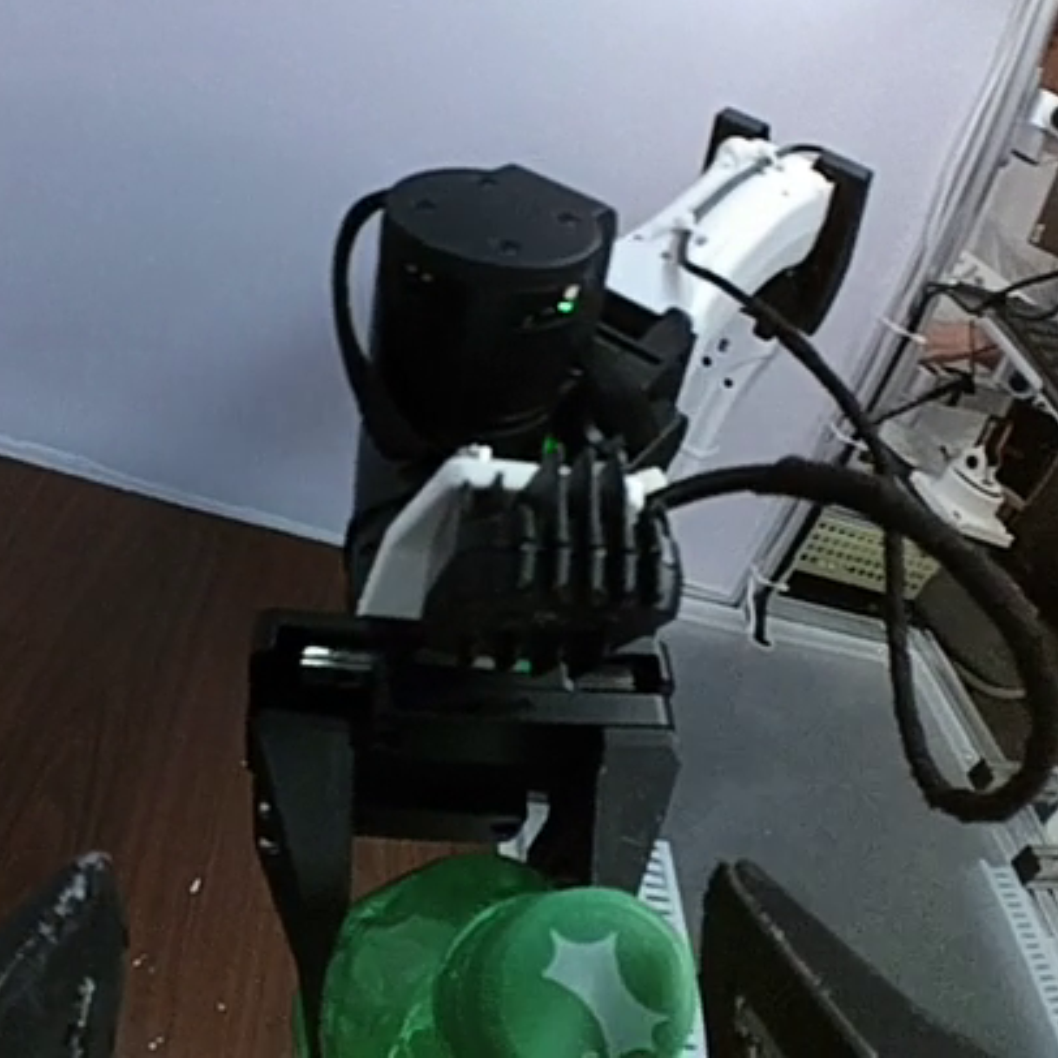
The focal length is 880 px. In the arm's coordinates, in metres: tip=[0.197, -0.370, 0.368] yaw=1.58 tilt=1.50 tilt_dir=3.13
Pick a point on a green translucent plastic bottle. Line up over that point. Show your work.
Green translucent plastic bottle: at (470, 960)
Going straight down, the gripper lands: below the picture
Offset right in the picture ≈ 0.009 m
Offset up in the picture ≈ -0.002 m
Picture right, in the arm's axes = (cos(yaw), sin(yaw)) = (cos(1.58), sin(1.58)) = (-0.009, 1.000)
Picture up, in the arm's axes = (-sin(yaw), cos(yaw)) = (-1.000, -0.009)
Move = offset right × picture right + offset up × picture up = 0.009 × (-0.009, 1.000) + (-0.002) × (-1.000, -0.009) = (0.002, 0.009) m
Target = tip + move = (0.197, -0.370) + (0.002, 0.009) = (0.199, -0.361) m
Distance to move = √(0.002² + 0.009²) = 0.009 m
Lined up to begin with (within 0.02 m)? 0.009 < 0.02, so yes
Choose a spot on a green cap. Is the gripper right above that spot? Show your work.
Green cap: at (574, 973)
Going straight down, the gripper lands: below the picture
Offset right in the picture ≈ 0.020 m
Offset up in the picture ≈ -0.006 m, ignoring height (the point only appears above the landing spot because of the viewpoint)
Picture right, in the arm's axes = (cos(yaw), sin(yaw)) = (cos(1.58), sin(1.58)) = (-0.009, 1.000)
Picture up, in the arm's axes = (-sin(yaw), cos(yaw)) = (-1.000, -0.009)
Move = offset right × picture right + offset up × picture up = 0.020 × (-0.009, 1.000) + (-0.006) × (-1.000, -0.009) = (0.006, 0.020) m
Target = tip + move = (0.197, -0.370) + (0.006, 0.020) = (0.203, -0.350) m
Distance to move = √(0.006² + 0.020²) = 0.021 m
Lined up (within 0.02 m)? 0.021 ≥ 0.02, so no
